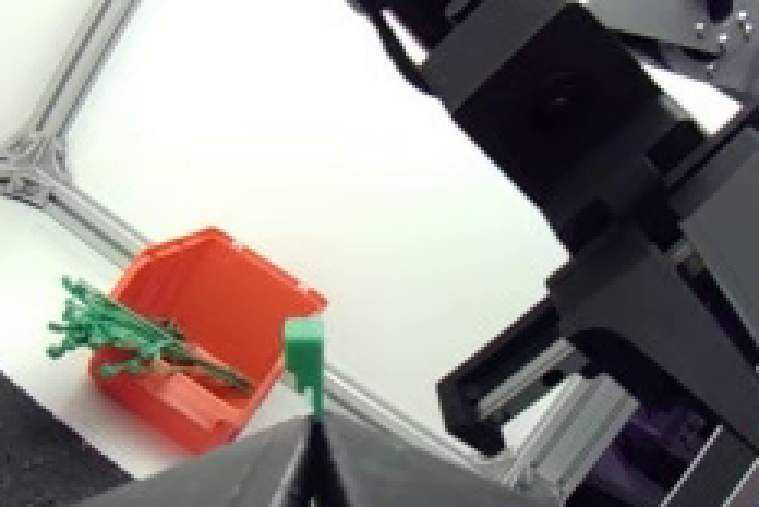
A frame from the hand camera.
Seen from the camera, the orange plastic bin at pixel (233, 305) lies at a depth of 74.5cm.
